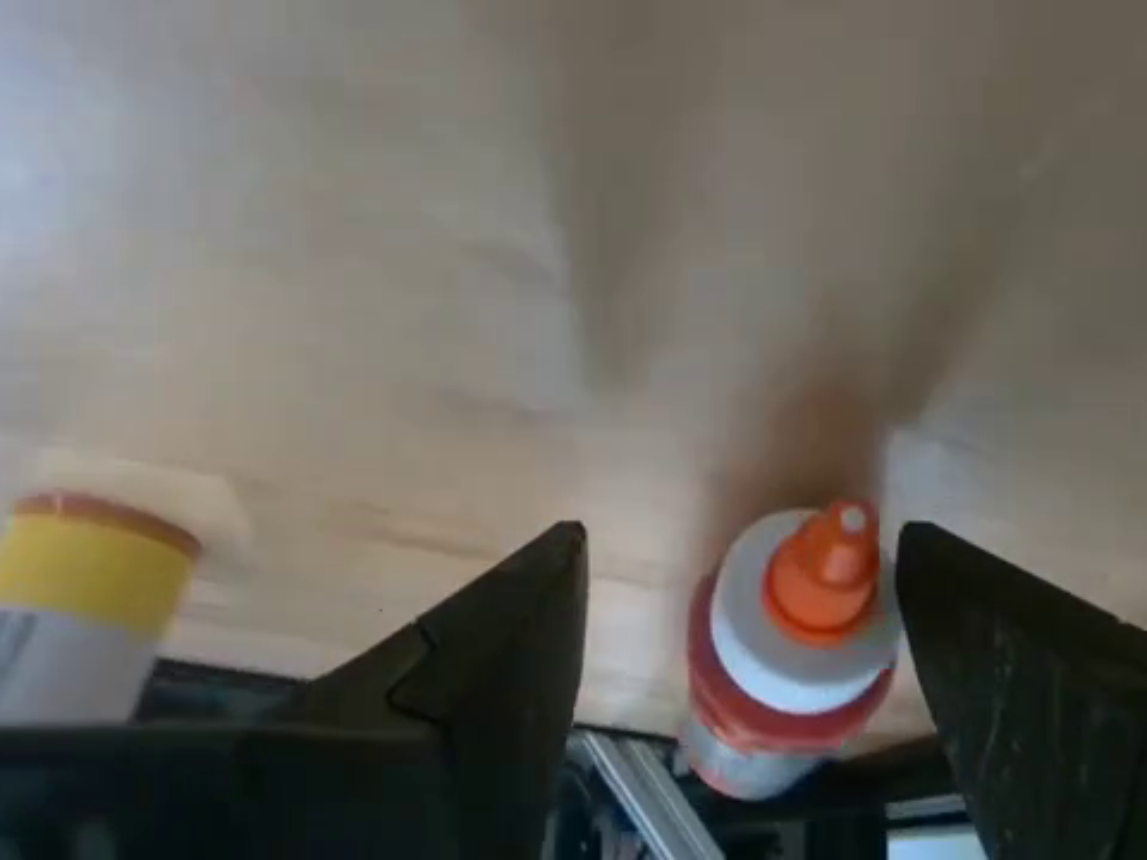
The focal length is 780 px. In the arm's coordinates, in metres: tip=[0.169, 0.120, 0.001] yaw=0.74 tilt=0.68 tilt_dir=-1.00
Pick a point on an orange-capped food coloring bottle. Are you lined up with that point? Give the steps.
Orange-capped food coloring bottle: at (789, 650)
Going straight down, the gripper lands at: (762, 561)
Error right in the picture: about 0.005 m
Error up in the picture: about 0.001 m
Picture right, in the arm's axes = (cos(yaw), sin(yaw)) = (cos(0.74), sin(0.74)) = (0.738, 0.674)
Picture up, in the arm's axes = (-sin(yaw), cos(yaw)) = (-0.674, 0.738)
Move = error right * picture right + error up * picture up = 0.005 * (0.738, 0.674) + 0.001 * (-0.674, 0.738) = (0.003, 0.004) m
Goal = tip + move = (0.169, 0.120) + (0.003, 0.004) = (0.172, 0.124) m
Distance to move = sqrt(0.003^2 + 0.004^2) = 0.005 m
Lined up (within 0.02 m)? 0.005 < 0.02, so yes
